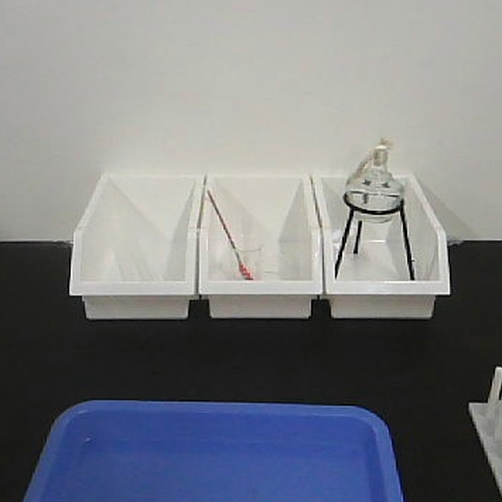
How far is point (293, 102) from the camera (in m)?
0.997
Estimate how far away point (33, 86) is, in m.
0.988
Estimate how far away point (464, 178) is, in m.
1.045
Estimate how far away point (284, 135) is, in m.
1.018
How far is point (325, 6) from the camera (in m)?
0.944
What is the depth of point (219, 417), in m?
0.709
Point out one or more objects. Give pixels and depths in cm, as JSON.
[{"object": "small glass beaker in bin", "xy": [249, 258], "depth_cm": 101.5}, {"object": "glass alcohol lamp", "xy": [372, 190], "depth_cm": 93.7}]
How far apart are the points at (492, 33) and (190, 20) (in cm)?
42.0
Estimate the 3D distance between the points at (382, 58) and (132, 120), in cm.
36.7
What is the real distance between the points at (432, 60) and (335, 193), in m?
0.233
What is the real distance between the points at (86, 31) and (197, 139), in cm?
21.4
